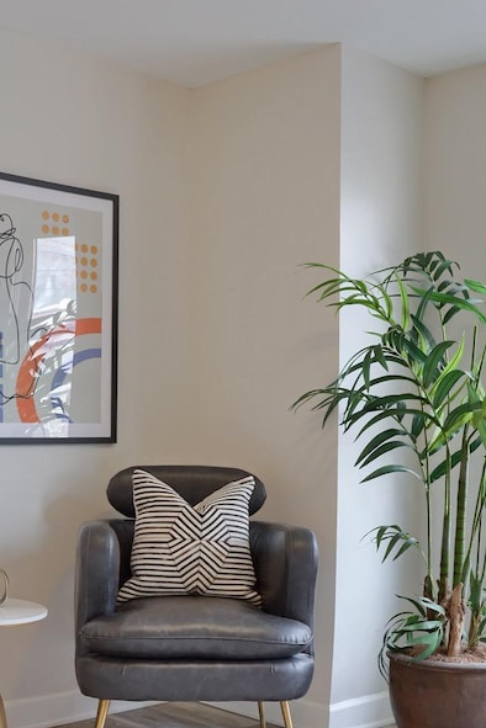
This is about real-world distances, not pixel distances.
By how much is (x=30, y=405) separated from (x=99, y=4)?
135 cm

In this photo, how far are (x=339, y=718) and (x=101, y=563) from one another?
1.09m

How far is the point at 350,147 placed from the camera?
155 inches

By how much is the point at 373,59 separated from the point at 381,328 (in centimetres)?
97

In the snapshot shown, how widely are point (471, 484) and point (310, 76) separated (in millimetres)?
1606

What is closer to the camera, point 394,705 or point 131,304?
point 394,705

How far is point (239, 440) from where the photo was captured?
13.7 ft

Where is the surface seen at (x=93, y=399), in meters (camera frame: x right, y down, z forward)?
(-0.56, 0.13, 4.01)

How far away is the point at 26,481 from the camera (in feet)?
12.4

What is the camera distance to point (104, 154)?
162 inches

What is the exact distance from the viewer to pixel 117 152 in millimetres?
4179

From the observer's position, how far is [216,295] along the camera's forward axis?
4.31 m

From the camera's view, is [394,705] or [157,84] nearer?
[394,705]

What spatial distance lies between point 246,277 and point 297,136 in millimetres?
557

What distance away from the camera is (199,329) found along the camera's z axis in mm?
4379

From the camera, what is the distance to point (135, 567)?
3527 millimetres

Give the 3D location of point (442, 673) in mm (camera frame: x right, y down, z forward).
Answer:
(603, 935, 3229)

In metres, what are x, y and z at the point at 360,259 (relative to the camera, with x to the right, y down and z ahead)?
(0.42, -0.37, 3.95)

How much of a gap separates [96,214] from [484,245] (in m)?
1.44

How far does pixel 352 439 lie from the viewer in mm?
3824
